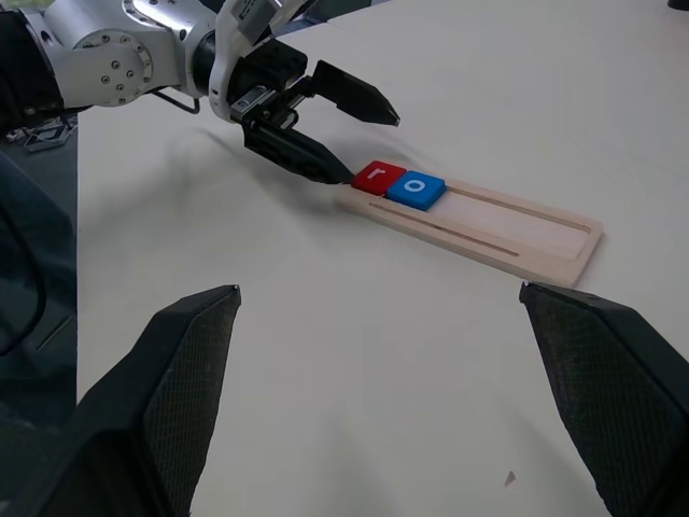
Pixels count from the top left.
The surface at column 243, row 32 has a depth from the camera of 26.6 cm.
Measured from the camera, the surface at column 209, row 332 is 8.0 cm away.
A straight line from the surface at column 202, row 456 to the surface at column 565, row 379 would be 7.1 cm long.
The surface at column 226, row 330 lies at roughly 9.4 cm from the camera.
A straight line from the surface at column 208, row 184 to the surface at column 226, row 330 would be 30.4 cm long.
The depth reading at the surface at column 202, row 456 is 7.7 cm.
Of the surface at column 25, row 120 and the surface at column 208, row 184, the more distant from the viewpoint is the surface at column 208, row 184.
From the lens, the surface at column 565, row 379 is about 8.4 cm away.
